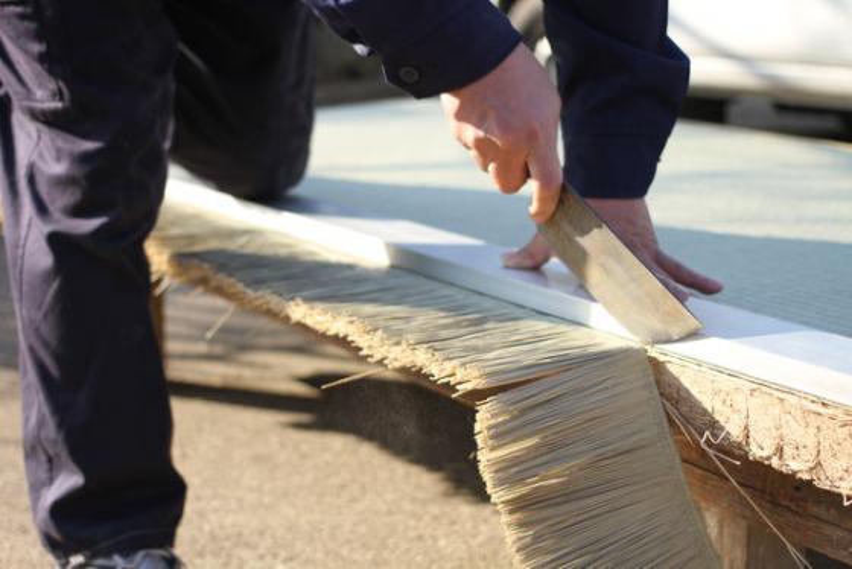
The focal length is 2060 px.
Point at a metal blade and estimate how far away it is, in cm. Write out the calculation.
Location: (615, 273)
Endpoints: (556, 210), (679, 338)
Size in pixels = √((679 − 556)² + (338 − 210)²) = 178 px
Physical size ≈ 15.0 cm
Distance = focal length × physical size / size in pixels = 2060 × 15.0 / 178 = 173.6 cm
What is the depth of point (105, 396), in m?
1.840
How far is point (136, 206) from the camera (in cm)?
185.4
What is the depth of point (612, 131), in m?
1.829
